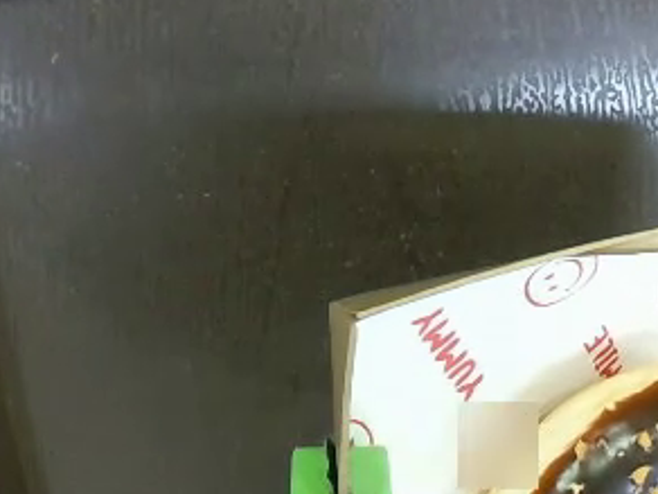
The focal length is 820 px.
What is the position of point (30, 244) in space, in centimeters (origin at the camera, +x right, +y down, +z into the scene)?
(-9.2, -0.1, 24.0)

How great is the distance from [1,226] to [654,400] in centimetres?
19.0

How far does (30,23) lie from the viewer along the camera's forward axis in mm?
220

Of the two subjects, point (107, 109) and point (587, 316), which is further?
point (107, 109)

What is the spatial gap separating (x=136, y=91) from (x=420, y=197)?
0.09m

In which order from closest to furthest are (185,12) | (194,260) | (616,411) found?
(616,411) → (185,12) → (194,260)

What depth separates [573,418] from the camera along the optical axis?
15.5 centimetres

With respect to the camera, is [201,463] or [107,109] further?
[201,463]

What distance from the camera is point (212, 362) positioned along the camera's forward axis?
0.825 feet

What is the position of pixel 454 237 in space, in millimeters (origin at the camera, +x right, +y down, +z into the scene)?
(37, -3, 238)

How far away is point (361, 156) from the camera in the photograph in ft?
0.76

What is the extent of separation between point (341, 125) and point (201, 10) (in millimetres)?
51

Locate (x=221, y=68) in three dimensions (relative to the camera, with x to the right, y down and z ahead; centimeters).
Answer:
(-3.0, -5.0, 22.4)

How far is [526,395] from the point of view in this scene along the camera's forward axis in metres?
0.15

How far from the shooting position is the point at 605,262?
15.1 cm

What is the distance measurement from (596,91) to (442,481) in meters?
0.13

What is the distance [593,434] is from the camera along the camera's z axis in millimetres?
152

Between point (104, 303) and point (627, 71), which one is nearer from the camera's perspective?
point (627, 71)

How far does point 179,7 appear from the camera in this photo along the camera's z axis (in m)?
0.22

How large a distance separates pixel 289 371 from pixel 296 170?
6.4 cm

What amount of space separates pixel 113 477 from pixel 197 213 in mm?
99

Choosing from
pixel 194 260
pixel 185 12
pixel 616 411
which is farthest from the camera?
pixel 194 260

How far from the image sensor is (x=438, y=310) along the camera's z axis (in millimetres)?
143
